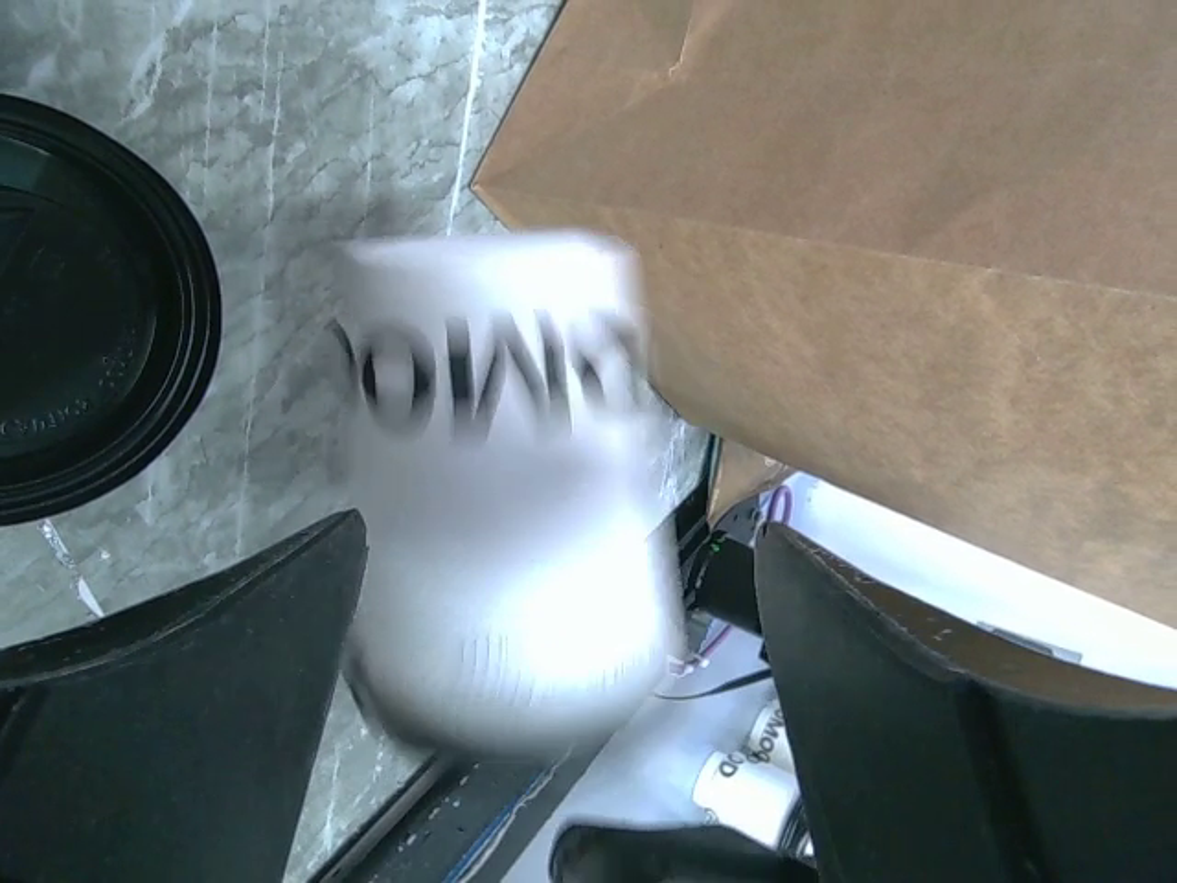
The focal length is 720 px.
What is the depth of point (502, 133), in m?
0.273
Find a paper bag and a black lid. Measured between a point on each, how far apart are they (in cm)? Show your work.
Paper bag: pixel (896, 210), depth ≈ 19.0 cm
Black lid: pixel (107, 275), depth ≈ 17.8 cm
Difference in the image plane ≈ 20.3 cm
Depth difference = 19.0 - 17.8 = 1.2 cm
Total distance = √(difference in the image plane² + depth difference²) = √(20.3² + 1.2²) = 20.3 cm
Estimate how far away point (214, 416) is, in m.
0.216
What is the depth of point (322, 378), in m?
0.244
